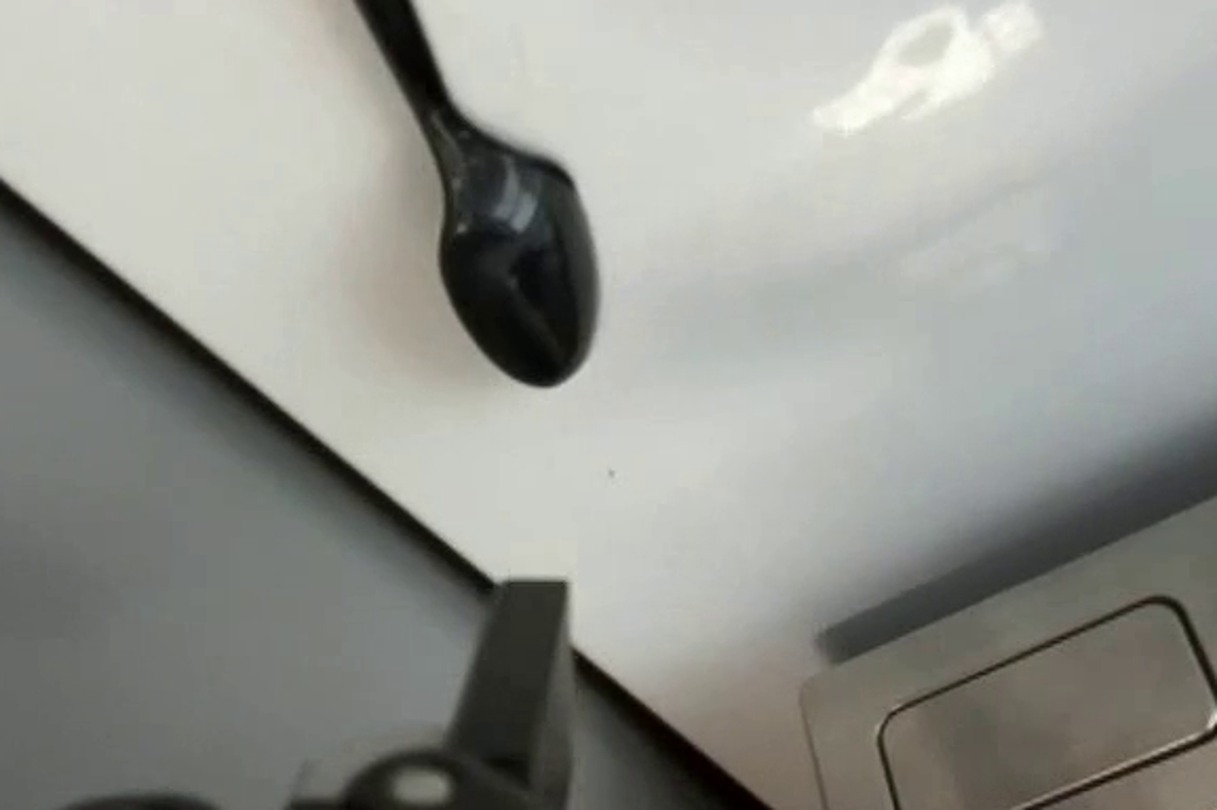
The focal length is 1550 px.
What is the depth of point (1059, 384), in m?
0.310
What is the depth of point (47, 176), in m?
0.244
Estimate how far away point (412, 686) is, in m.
0.346
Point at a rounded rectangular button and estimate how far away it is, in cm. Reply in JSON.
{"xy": [1057, 722], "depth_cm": 29.9}
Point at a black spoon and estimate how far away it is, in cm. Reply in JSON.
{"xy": [522, 247], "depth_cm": 25.2}
